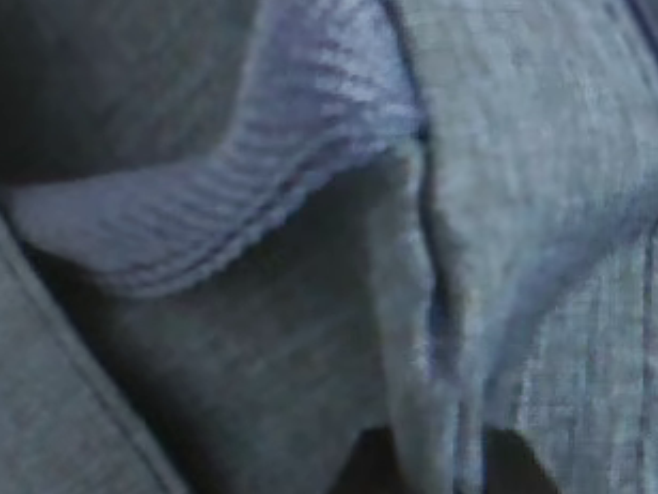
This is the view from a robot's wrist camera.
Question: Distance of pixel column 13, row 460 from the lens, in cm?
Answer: about 15.0 centimeters

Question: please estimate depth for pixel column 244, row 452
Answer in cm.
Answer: about 12.4 centimeters

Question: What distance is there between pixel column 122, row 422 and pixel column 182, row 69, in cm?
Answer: about 4.4 centimeters

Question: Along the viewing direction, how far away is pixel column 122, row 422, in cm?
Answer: about 13.4 centimeters

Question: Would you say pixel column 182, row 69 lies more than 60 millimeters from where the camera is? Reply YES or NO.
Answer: YES

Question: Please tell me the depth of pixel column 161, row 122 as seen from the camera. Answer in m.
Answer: about 0.133 meters

